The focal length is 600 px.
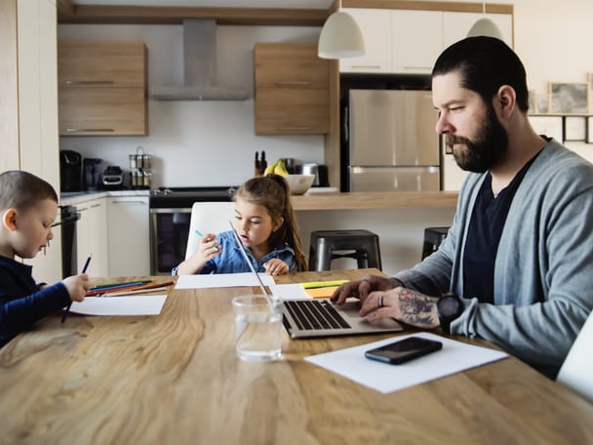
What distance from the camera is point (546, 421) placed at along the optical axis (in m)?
0.67

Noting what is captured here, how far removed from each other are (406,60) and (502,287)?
14.2 ft

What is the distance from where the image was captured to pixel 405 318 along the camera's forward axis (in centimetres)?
110

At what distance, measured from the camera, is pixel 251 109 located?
18.9 ft

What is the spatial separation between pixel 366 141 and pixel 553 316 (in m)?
4.29

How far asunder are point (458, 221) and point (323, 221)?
2.14 metres

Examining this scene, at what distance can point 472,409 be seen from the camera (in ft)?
2.31

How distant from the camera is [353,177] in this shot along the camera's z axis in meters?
5.25

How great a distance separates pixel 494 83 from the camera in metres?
1.37

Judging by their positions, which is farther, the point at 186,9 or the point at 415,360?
the point at 186,9

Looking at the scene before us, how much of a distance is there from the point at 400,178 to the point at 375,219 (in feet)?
5.43

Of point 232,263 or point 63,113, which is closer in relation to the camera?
point 232,263

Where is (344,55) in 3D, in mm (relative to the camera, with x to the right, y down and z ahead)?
(306, -1061, 3781)

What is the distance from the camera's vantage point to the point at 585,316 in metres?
1.03

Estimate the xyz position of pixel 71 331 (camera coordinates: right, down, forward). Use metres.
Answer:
(-0.41, 0.20, 1.10)

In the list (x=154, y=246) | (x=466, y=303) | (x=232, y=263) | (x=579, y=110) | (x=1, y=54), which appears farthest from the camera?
(x=579, y=110)

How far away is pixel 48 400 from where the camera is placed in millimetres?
739

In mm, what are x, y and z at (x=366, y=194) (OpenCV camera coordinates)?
(410, -164, 3504)

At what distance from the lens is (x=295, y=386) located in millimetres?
789

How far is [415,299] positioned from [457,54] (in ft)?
1.99

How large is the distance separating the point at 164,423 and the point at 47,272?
2.75 m

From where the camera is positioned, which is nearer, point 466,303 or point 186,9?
point 466,303

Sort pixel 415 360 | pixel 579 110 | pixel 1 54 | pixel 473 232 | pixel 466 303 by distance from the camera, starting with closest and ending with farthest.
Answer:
pixel 415 360 < pixel 466 303 < pixel 473 232 < pixel 1 54 < pixel 579 110
